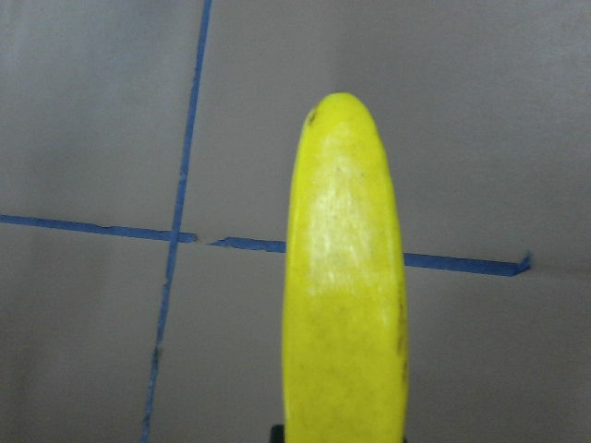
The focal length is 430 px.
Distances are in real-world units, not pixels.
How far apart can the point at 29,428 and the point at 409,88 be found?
0.54 meters

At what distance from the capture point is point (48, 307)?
495mm

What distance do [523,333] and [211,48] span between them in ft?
1.30

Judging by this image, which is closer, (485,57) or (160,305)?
(485,57)

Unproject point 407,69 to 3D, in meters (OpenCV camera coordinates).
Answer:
(0.094, -0.128, 0.362)

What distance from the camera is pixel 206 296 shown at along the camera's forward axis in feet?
1.34

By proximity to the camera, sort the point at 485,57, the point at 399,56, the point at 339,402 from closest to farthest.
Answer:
the point at 339,402 → the point at 485,57 → the point at 399,56

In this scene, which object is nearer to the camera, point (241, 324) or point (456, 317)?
point (456, 317)

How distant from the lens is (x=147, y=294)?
1.436 ft

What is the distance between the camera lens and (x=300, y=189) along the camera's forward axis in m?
0.14

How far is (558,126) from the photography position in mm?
308

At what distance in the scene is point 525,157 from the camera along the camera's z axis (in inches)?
12.35

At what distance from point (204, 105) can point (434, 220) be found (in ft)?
0.86

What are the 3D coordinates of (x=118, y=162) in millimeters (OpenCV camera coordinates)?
(-202, -65, 485)

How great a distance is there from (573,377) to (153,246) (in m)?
0.38

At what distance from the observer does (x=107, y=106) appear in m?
0.51

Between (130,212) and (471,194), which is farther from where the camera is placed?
(130,212)

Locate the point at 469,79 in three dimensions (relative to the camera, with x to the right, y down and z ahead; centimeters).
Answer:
(13.8, -11.2, 34.0)

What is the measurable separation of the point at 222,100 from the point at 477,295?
30.3cm

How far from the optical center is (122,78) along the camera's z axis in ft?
1.66

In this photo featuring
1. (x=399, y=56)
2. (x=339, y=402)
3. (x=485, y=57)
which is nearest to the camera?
(x=339, y=402)

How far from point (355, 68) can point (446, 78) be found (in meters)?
0.08

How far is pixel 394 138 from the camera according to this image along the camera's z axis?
0.36 m
